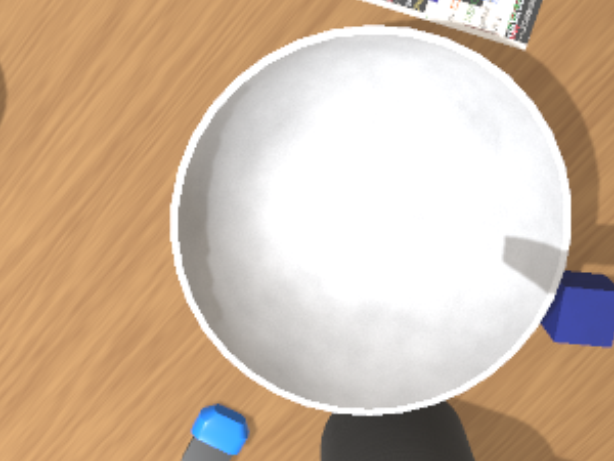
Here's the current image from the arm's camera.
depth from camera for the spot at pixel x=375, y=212 381 millimetres
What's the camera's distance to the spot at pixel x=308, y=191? 379 millimetres
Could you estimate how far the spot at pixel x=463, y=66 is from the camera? 323 millimetres
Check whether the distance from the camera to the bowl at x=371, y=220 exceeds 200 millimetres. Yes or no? yes
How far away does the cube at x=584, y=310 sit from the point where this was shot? 366 millimetres
